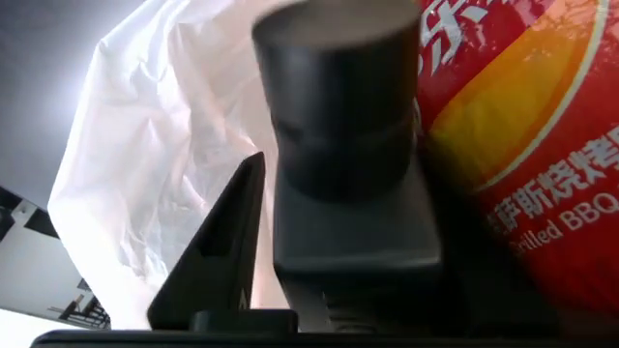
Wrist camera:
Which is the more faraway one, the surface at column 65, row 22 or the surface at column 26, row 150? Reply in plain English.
The surface at column 26, row 150 is further.

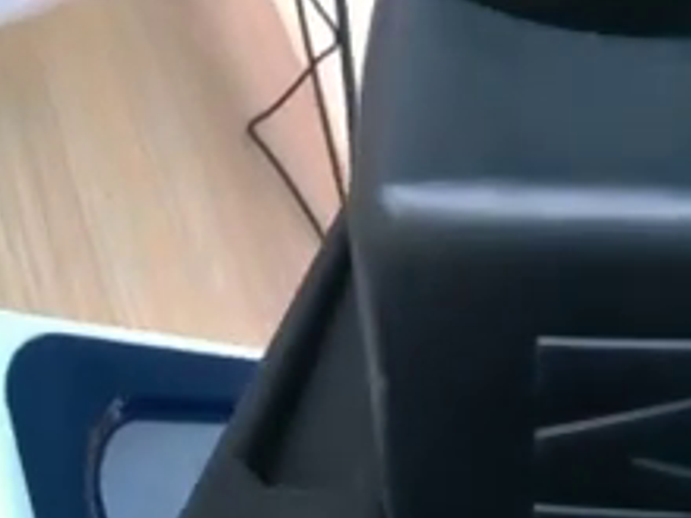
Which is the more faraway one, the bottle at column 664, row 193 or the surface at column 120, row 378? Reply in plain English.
The surface at column 120, row 378 is further.

